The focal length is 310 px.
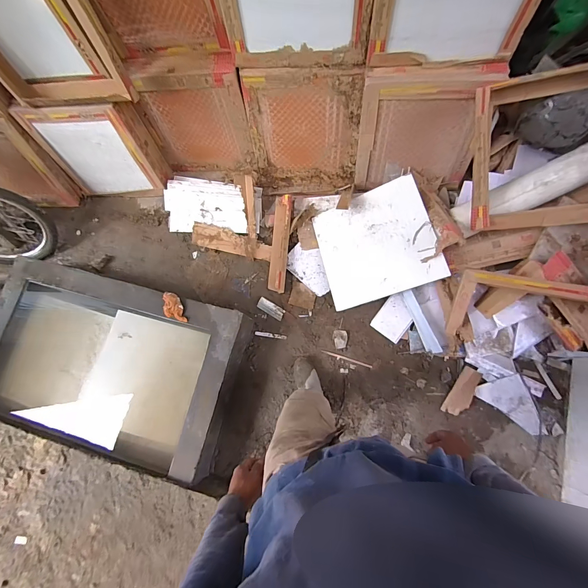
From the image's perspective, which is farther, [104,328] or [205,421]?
[104,328]

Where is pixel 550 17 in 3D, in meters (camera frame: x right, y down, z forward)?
(1.044, -1.126, 1.247)

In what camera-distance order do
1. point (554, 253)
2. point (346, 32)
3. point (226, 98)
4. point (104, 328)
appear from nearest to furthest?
point (346, 32) < point (554, 253) < point (226, 98) < point (104, 328)

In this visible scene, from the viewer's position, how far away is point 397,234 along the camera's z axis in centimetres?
140.9

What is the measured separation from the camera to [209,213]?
5.692 feet

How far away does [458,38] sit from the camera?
1137mm

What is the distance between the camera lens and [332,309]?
5.082 feet

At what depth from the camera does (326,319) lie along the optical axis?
1.54 meters

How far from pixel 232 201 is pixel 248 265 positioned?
0.38 meters

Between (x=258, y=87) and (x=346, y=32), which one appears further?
(x=258, y=87)

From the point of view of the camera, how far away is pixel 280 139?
61.20 inches

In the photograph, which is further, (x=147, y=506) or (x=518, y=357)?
(x=518, y=357)

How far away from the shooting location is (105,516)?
1.25 metres

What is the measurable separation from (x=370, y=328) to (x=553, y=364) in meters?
0.83

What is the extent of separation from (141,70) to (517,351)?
2.09 metres

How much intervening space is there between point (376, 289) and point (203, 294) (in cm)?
91.4

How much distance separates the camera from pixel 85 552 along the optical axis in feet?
4.03

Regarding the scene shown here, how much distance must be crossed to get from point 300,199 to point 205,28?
822 mm

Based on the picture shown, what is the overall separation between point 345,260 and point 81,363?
1.44 m

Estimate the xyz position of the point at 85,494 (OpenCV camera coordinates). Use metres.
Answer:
(-0.866, 0.831, 1.272)

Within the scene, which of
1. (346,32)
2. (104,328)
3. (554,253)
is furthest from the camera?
(104,328)

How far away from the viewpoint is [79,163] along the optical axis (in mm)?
1675

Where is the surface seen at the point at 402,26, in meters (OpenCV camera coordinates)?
(0.390, -0.962, 1.102)
